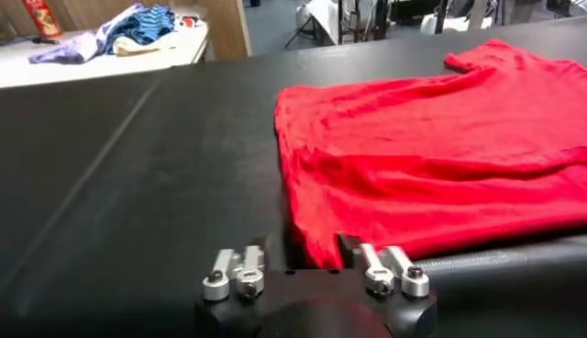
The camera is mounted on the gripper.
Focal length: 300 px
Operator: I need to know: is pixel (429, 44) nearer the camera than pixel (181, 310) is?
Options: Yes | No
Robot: No
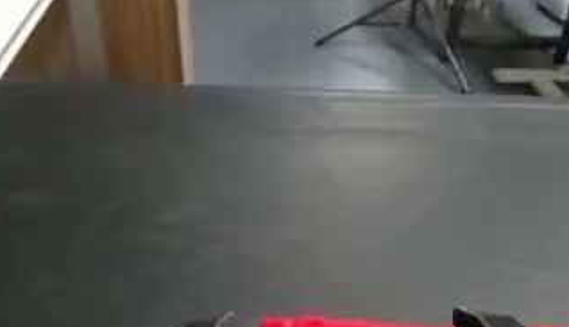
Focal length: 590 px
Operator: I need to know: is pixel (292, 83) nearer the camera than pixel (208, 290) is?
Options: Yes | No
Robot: No
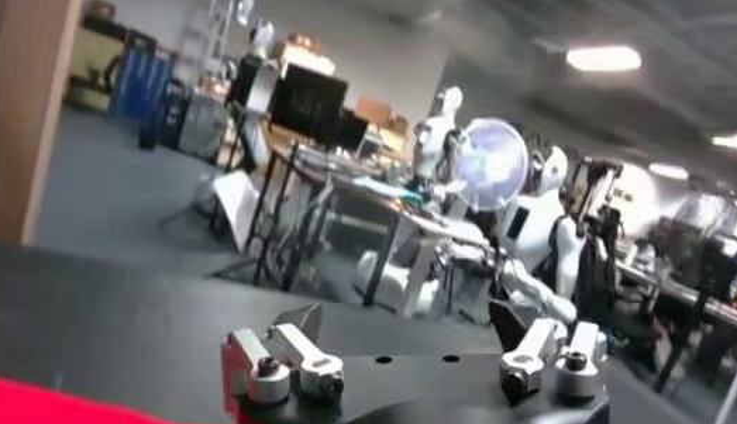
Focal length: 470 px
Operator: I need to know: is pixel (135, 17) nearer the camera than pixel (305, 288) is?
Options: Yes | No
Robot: No
